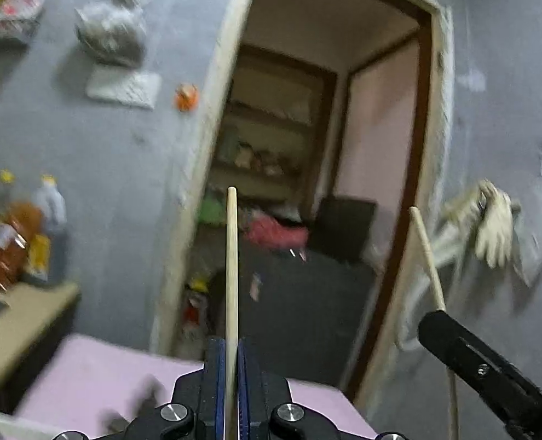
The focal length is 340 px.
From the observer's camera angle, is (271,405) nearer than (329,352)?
Yes

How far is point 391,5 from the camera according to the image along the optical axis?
107.9 centimetres

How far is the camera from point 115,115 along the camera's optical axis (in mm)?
727

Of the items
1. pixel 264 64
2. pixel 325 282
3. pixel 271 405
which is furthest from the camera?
pixel 264 64

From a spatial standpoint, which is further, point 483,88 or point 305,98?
point 305,98

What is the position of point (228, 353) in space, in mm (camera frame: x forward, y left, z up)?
(114, 15, -48)

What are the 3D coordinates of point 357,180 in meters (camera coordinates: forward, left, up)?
(1.803, -0.475, 0.223)

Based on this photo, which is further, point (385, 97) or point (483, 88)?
point (385, 97)

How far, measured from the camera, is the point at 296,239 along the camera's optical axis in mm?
1876

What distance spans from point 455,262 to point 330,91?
1.643 m

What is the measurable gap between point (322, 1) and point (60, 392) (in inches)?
85.99

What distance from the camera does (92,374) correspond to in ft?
1.222

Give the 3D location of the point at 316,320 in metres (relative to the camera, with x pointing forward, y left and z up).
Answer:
(1.343, -0.193, -0.412)

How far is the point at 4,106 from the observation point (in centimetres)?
63.4

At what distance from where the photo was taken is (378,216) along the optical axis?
148.4cm

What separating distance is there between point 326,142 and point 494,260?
1572mm

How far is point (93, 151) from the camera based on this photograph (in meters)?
0.718

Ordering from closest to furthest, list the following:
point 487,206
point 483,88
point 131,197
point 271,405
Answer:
point 271,405 < point 131,197 < point 487,206 < point 483,88

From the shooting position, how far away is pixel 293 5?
1827mm

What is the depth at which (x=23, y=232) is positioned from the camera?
0.578 m

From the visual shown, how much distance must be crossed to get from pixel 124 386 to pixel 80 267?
0.460 metres

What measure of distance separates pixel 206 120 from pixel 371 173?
1.087 meters

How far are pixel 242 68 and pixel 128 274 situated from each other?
1.808 m
